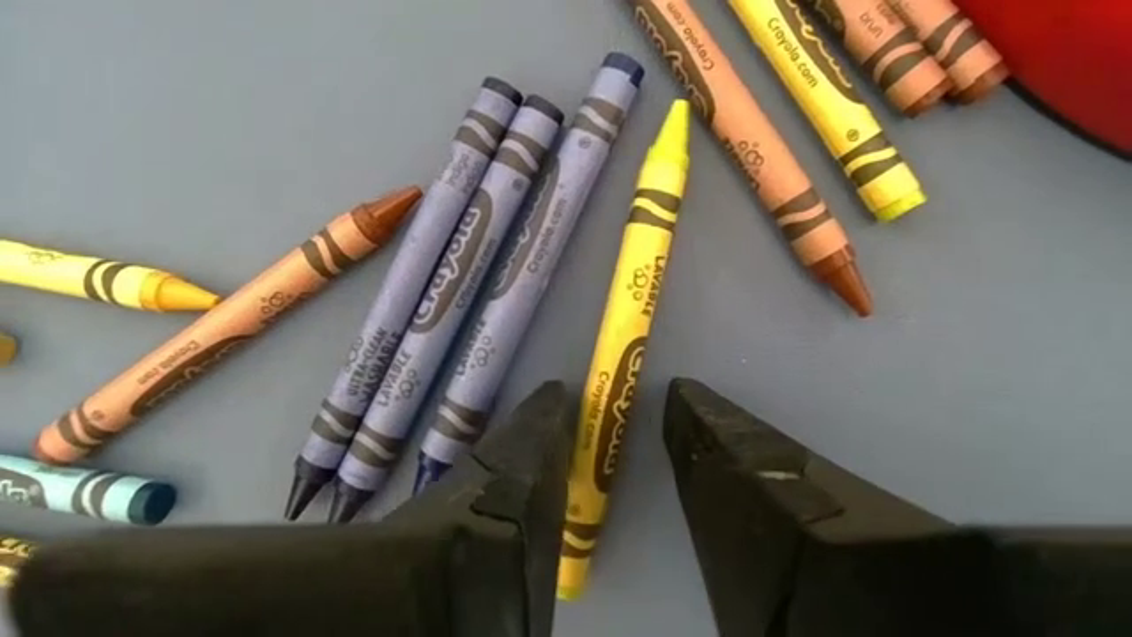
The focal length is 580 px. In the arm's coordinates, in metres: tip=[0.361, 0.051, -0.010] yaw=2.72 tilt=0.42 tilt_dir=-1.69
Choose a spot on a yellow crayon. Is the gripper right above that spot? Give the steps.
Yellow crayon: at (623, 337)
Going straight down, the gripper lands at: (619, 419)
Error right in the image ≈ 0.001 m
Error up in the image ≈ 0.016 m
Image right, in the arm's axes = (cos(yaw), sin(yaw)) = (cos(2.72), sin(2.72)) = (-0.912, 0.409)
Image up, in the arm's axes = (-sin(yaw), cos(yaw)) = (-0.409, -0.912)
Move = error right × image right + error up × image up = 0.001 × (-0.912, 0.409) + 0.016 × (-0.409, -0.912) = (-0.007, -0.014) m
Goal = tip + move = (0.361, 0.051) + (-0.007, -0.014) = (0.354, 0.037) m
Length of the move = √((-0.007)² + (-0.014)²) = 0.016 m
Lined up (within 0.02 m)? 0.016 < 0.02, so yes
